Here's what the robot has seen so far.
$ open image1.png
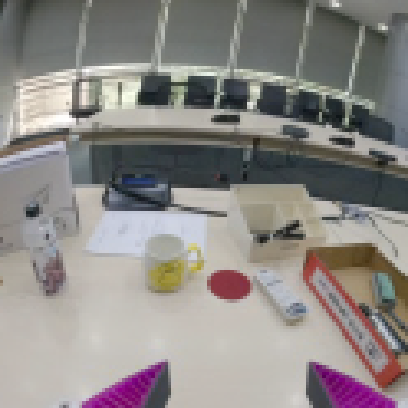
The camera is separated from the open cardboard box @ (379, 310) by 51.2 cm.
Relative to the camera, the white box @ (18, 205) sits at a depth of 57.6 cm.
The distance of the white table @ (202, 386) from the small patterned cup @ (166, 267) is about 22.2 cm.
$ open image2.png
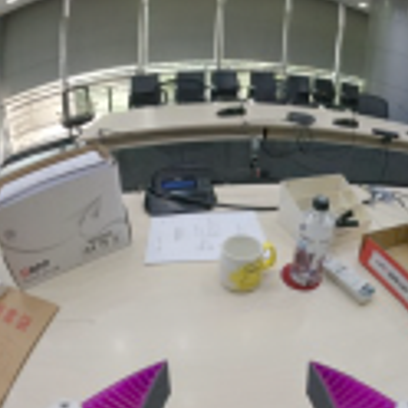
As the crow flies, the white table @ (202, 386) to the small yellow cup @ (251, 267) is 23.5 cm.
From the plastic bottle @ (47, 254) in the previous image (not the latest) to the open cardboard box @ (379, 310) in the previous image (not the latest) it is 69.2 cm.
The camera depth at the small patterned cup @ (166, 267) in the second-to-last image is 51.5 cm.
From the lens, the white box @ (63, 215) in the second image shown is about 56.4 cm away.
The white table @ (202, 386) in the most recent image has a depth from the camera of 37.5 cm.
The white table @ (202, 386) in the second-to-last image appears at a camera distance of 36.7 cm.
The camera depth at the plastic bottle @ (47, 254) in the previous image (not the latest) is 46.7 cm.
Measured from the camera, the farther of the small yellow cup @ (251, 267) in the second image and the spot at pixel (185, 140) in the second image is the spot at pixel (185, 140) in the second image.
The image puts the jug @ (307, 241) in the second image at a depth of 50.7 cm.
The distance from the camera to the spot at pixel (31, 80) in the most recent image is 409.8 cm.
